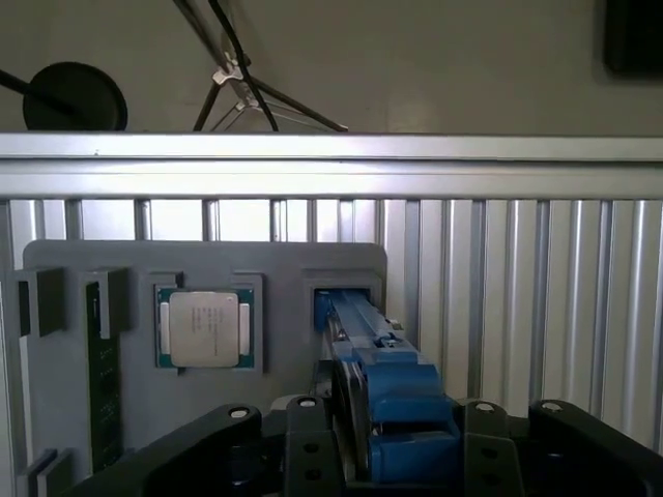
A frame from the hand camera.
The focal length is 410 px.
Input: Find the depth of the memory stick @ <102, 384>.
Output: 22.5cm.
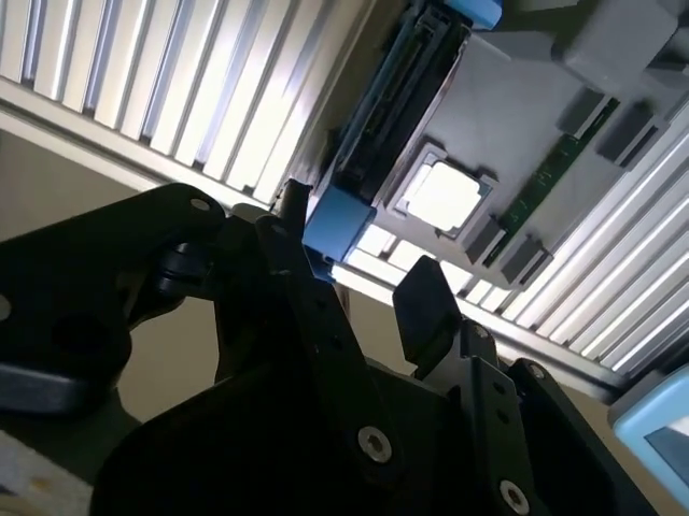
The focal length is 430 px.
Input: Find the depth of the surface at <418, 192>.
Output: 29.8cm.
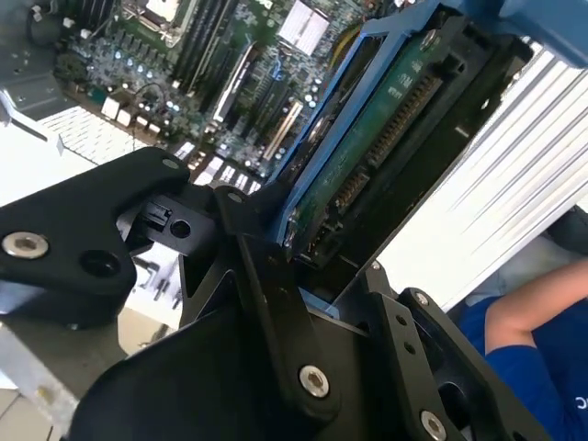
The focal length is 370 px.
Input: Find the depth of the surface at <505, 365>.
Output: 74.2cm.
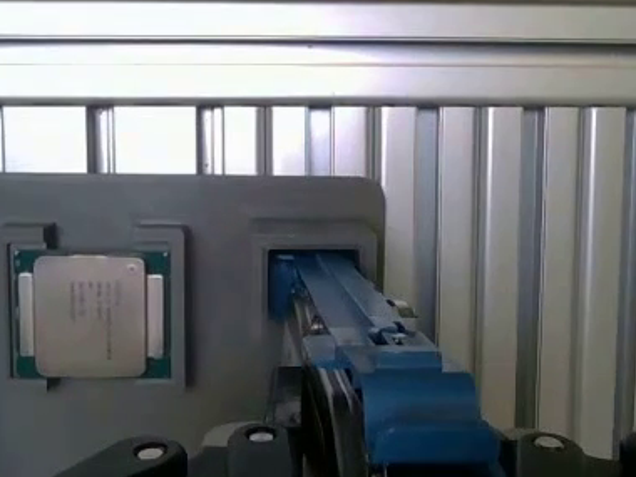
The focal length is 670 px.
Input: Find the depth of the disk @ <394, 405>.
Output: 11.5cm.
